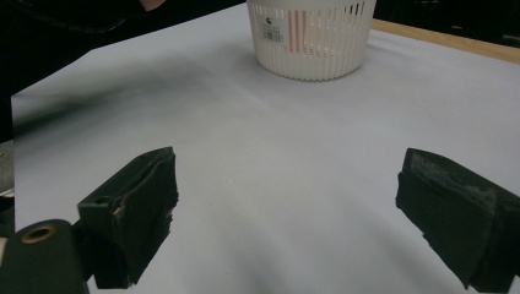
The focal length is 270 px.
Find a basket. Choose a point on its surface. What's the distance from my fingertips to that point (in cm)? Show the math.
Where the fingertips would meet: pixel (280, 162), depth ≈ 11.2 cm
Basket: pixel (313, 37), depth ≈ 28.4 cm
Forward = object depth − fingertip depth = 28.4 − 11.2 = 17.2 cm
Right of the fingertips ≈ 4.9 cm
Down from the fingertips ≈ -12.3 cm
Distance = √(forward² + right² + down²) = √(17.2² + 4.9² + (-12.3)²) = 21.7 cm
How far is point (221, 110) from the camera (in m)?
0.30
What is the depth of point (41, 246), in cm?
5.5
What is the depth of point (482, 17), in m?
1.43
